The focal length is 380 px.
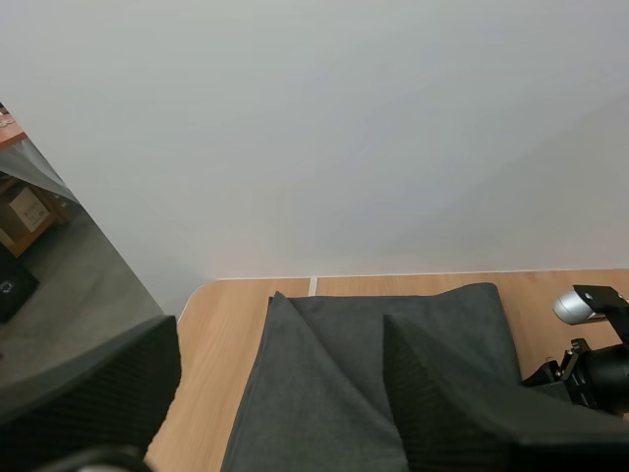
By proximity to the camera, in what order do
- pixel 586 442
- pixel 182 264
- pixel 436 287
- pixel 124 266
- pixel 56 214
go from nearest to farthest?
pixel 586 442 → pixel 436 287 → pixel 182 264 → pixel 124 266 → pixel 56 214

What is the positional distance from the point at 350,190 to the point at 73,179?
1.345 ft

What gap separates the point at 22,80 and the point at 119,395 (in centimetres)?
54.0

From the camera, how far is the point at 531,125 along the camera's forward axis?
0.426 metres

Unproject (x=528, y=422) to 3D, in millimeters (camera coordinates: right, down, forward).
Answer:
(31, 28, 56)

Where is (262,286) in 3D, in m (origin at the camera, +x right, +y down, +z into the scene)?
(-0.099, 0.090, 0.648)

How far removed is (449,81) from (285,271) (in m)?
0.386

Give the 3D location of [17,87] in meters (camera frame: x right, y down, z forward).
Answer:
(-0.376, -0.181, 0.468)

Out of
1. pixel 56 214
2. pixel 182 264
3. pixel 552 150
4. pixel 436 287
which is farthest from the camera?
pixel 56 214

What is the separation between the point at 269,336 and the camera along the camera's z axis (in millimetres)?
563

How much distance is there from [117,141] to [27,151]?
5.851ft

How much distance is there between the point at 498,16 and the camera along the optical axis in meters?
0.359

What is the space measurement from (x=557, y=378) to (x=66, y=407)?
34.5 centimetres

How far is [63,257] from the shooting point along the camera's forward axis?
6.815 feet

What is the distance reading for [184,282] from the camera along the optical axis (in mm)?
700

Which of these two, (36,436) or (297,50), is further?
(297,50)

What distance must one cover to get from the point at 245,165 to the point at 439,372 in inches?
18.30

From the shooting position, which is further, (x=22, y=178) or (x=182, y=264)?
(x=22, y=178)

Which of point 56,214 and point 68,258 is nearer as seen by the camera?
point 68,258

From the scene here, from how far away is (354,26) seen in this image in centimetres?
37.9

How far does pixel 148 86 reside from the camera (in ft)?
1.467

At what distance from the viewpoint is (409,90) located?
0.416 meters

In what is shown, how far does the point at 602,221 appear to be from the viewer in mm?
501
